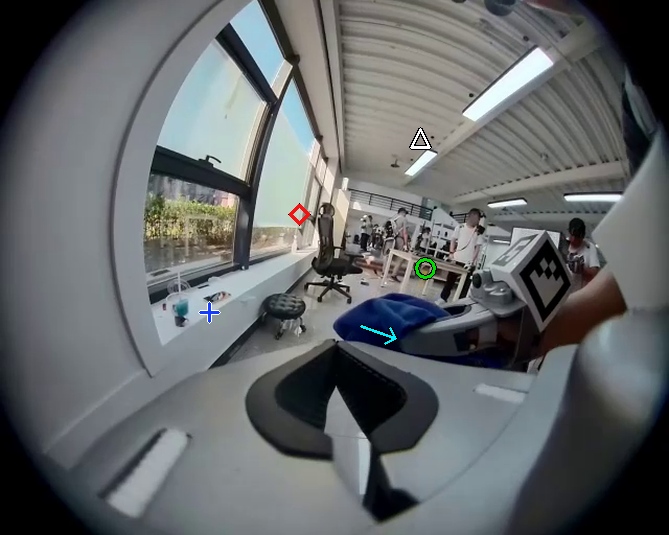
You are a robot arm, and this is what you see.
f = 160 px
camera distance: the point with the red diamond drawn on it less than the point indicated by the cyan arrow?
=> no
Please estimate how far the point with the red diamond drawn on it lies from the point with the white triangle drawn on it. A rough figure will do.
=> 2.7 m
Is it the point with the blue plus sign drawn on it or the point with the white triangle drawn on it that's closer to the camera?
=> the point with the blue plus sign drawn on it
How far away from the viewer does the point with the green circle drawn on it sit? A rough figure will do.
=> 4.8 m
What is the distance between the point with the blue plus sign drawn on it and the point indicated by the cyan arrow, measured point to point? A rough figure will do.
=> 0.8 m
